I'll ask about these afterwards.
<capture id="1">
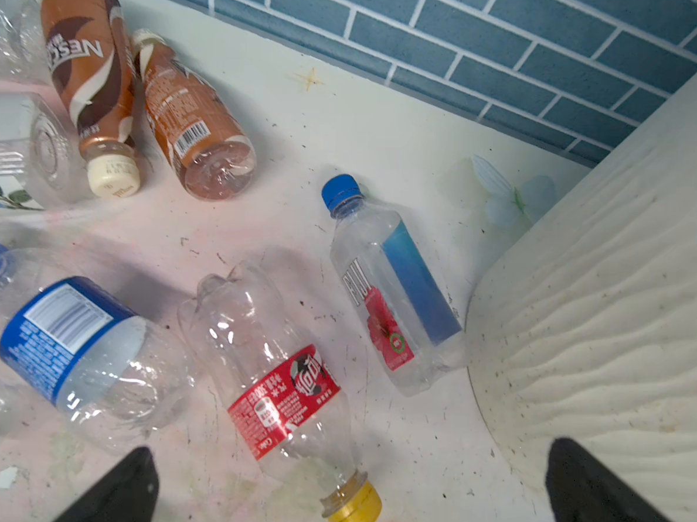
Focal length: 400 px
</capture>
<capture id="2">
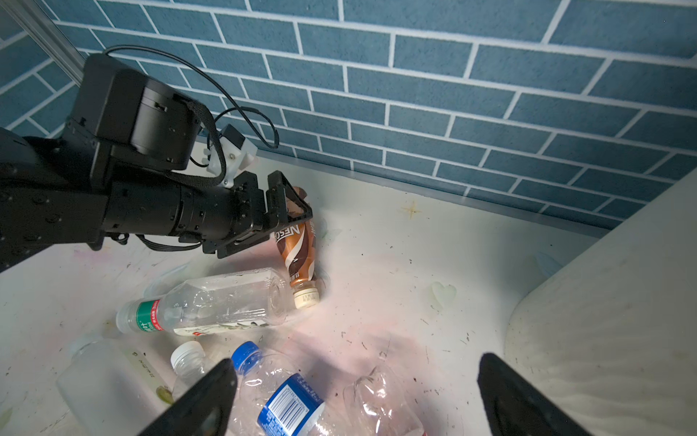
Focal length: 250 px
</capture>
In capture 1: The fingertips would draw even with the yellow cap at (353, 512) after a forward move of 2.6 inches.
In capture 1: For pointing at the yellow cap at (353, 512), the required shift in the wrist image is down.
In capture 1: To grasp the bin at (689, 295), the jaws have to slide right.
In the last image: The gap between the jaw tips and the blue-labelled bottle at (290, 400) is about 7.8 inches.
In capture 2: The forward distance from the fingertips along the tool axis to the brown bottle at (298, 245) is 9.0 inches.
